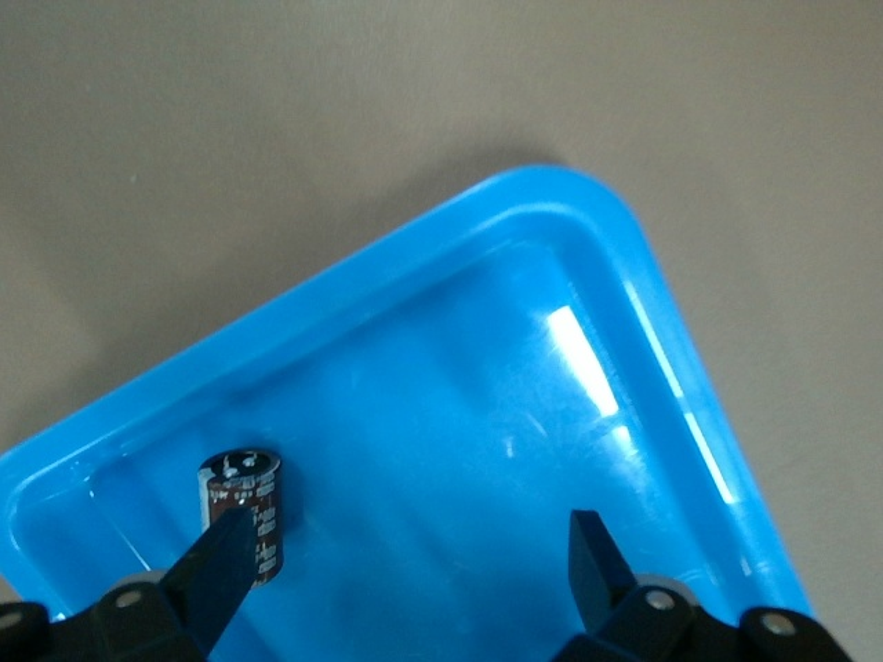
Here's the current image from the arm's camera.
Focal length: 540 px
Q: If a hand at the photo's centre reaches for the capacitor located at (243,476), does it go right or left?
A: Left
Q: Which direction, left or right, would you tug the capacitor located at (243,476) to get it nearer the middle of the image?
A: Right
